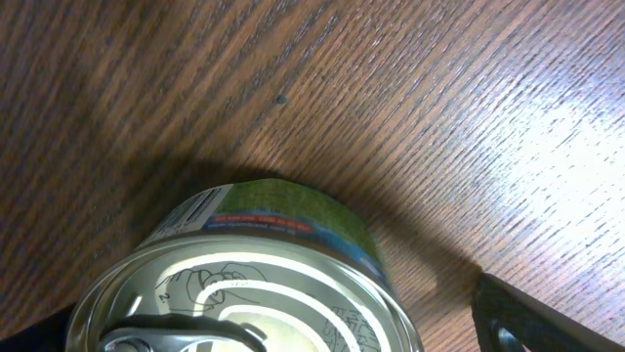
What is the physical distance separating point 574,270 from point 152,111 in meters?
0.128

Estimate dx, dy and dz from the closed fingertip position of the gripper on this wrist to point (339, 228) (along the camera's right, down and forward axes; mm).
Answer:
(7, -22, -20)

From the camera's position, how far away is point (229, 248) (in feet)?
0.200

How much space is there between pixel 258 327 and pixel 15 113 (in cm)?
8.6

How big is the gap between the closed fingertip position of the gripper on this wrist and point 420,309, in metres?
0.036

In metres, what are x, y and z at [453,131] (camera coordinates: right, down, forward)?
(0.037, -0.011, 0.081)

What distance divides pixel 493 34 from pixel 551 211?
0.051 meters

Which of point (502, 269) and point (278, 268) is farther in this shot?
point (502, 269)

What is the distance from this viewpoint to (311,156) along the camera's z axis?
0.085 metres

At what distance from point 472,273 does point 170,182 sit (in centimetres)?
9.2

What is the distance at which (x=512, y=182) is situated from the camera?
8.5 cm

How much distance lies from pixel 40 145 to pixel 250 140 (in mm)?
59

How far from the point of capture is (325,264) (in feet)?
0.204

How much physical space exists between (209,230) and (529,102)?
0.081 metres

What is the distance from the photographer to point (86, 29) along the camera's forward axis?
0.077 metres

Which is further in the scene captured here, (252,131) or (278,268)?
(252,131)

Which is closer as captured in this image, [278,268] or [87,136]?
[278,268]

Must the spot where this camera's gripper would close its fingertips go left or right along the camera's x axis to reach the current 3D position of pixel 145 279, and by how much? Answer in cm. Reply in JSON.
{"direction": "left", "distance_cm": 3.2}

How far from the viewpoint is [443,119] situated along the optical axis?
0.080 m

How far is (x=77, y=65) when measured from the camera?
0.080 m

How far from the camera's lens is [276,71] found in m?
0.078

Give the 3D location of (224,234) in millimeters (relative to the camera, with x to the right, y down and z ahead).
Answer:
(-16, 11, 61)

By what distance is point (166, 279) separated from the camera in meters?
0.062

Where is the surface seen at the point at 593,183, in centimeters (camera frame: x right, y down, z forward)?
(7.6, 0.2, 8.4)
